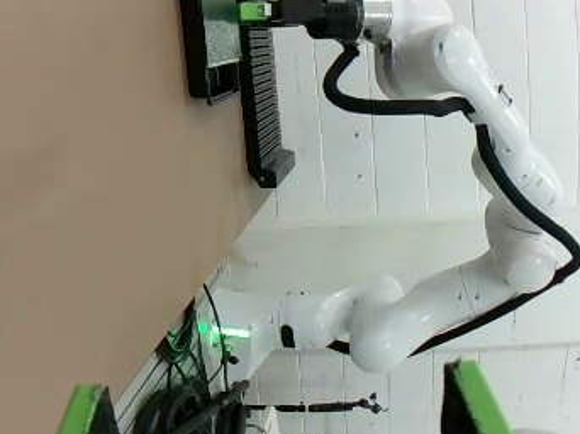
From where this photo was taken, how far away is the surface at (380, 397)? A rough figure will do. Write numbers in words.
two hundred forty-five centimetres
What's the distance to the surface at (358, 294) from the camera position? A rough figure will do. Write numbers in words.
one hundred twenty-two centimetres
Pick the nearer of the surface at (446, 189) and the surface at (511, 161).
the surface at (511, 161)
